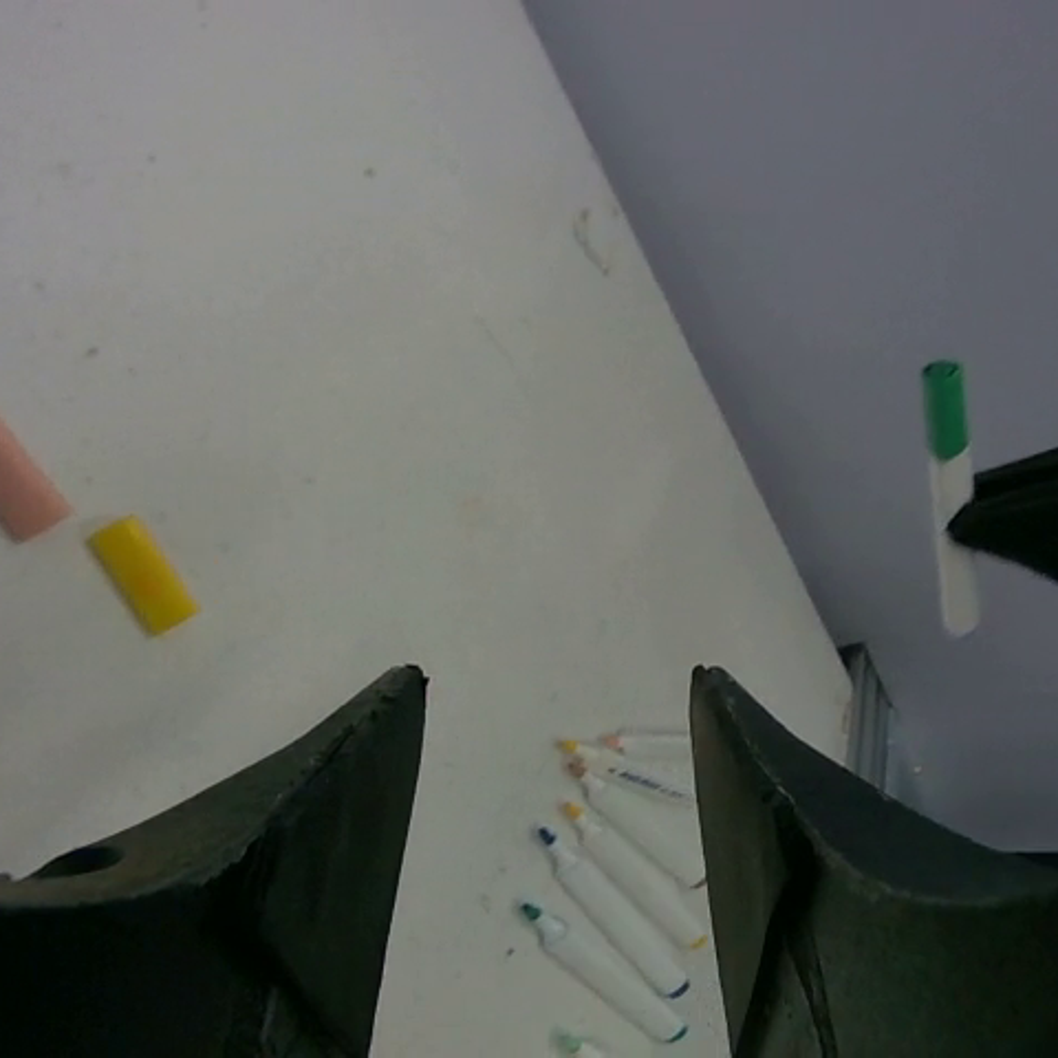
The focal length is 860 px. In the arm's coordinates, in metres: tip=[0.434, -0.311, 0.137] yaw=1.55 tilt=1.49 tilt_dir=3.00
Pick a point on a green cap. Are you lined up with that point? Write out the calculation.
Green cap: pixel (946, 430)
Going straight down, the gripper lands at: (153, 804)
Gap right in the image ~ 0.111 m
Gap up in the image ~ 0.105 m
Image right, in the arm's axes = (cos(yaw), sin(yaw)) = (cos(1.55), sin(1.55)) = (0.021, 1.000)
Image up, in the arm's axes = (-sin(yaw), cos(yaw)) = (-1.000, 0.021)
Move = gap right * image right + gap up * image up = 0.111 * (0.021, 1.000) + 0.105 * (-1.000, 0.021) = (-0.103, 0.113) m
Goal = tip + move = (0.434, -0.311) + (-0.103, 0.113) = (0.331, -0.198) m
Length of the move = sqrt((-0.103)**2 + 0.113**2) = 0.153 m
Lined up (within 0.02 m)? 0.153 >= 0.02, so no
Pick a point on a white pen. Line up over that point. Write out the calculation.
White pen: pixel (624, 865)
Going straight down, the gripper lands at: (153, 804)
Gap right in the image ~ 0.215 m
Gap up in the image ~ 0.024 m, after correcting for the viewing angle (in raw pixels, the point is below the landing spot)
Image right, in the arm's axes = (cos(yaw), sin(yaw)) = (cos(1.55), sin(1.55)) = (0.021, 1.000)
Image up, in the arm's axes = (-sin(yaw), cos(yaw)) = (-1.000, 0.021)
Move = gap right * image right + gap up * image up = 0.215 * (0.021, 1.000) + 0.024 * (-1.000, 0.021) = (-0.019, 0.216) m
Goal = tip + move = (0.434, -0.311) + (-0.019, 0.216) = (0.415, -0.095) m
Length of the move = sqrt((-0.019)**2 + 0.216**2) = 0.217 m
Lined up to begin with (within 0.02 m)? 0.217 >= 0.02, so no
